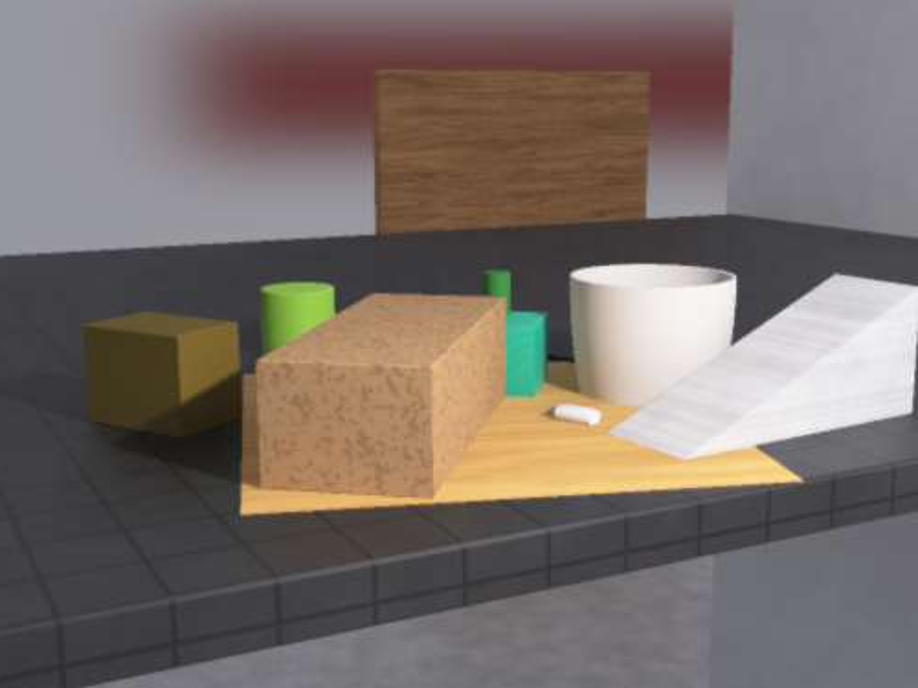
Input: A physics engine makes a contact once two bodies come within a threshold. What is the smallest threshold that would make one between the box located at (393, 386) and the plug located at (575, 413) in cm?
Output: 3.3 cm
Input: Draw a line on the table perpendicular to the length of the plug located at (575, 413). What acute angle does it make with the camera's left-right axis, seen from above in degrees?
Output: 50 deg
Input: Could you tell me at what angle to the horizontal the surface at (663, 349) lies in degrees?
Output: 85 deg
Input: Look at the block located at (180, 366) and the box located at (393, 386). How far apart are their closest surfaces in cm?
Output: 5.8 cm
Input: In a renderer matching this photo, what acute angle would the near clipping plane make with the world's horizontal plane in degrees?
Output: 79 deg
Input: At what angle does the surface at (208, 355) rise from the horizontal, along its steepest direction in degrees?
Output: 90 deg
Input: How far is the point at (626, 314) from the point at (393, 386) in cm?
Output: 21.4 cm
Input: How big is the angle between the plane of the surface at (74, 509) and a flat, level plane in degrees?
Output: 0 deg
